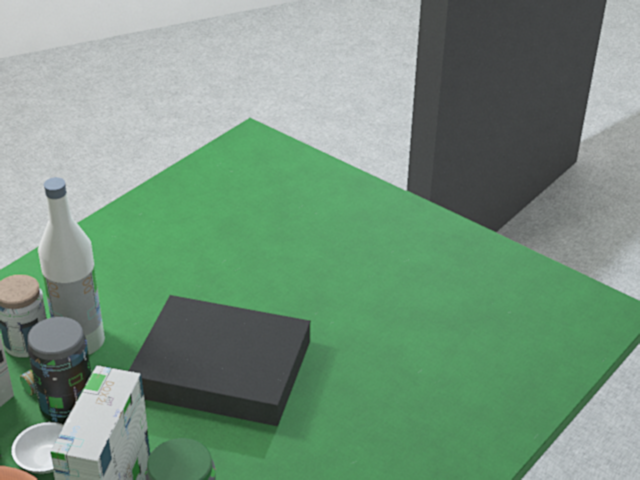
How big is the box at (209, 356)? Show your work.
True size: about 23.6 cm
Edges: (143, 343), (297, 374)
Size in the image = sqrt((297 - 143)^2 + (374 - 343)^2) = 157 px
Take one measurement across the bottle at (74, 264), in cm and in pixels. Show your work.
True size: about 7.3 cm
Edges: (42, 270), (93, 261)
Size in the image = sqrt((93 - 42)^2 + (270 - 261)^2) = 52 px
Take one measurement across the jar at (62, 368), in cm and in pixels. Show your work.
True size: about 7.8 cm
Edges: (33, 375), (89, 363)
Size in the image = sqrt((89 - 33)^2 + (375 - 363)^2) = 57 px
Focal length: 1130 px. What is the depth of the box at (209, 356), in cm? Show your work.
Distance = focal length * true size / size in the image = 1130 * 23.6 / 157 = 169.9 cm
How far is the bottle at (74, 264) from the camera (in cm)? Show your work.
Distance = focal length * true size / size in the image = 1130 * 7.3 / 52 = 158.6 cm
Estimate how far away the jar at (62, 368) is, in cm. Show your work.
Distance = focal length * true size / size in the image = 1130 * 7.8 / 57 = 154.6 cm
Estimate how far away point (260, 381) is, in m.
1.65
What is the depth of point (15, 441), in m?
1.58
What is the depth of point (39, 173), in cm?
327.3
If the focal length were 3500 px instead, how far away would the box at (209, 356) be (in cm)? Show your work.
Distance = focal length * true size / size in the image = 3500 * 23.6 / 157 = 526.1 cm
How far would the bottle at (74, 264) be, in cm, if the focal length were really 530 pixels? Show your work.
Distance = focal length * true size / size in the image = 530 * 7.3 / 52 = 74.4 cm
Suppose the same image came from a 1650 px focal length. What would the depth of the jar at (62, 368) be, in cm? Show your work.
Distance = focal length * true size / size in the image = 1650 * 7.8 / 57 = 225.8 cm
